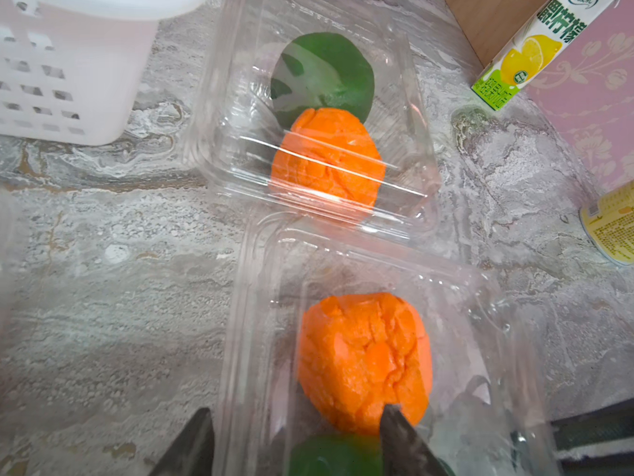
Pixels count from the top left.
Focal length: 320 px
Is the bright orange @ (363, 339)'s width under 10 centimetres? yes
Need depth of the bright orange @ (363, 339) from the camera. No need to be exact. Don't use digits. fourteen centimetres
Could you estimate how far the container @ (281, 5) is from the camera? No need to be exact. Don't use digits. thirty-two centimetres
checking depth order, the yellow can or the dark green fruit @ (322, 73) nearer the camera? the dark green fruit
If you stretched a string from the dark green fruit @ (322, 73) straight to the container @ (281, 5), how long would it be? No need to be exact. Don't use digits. seventeen centimetres
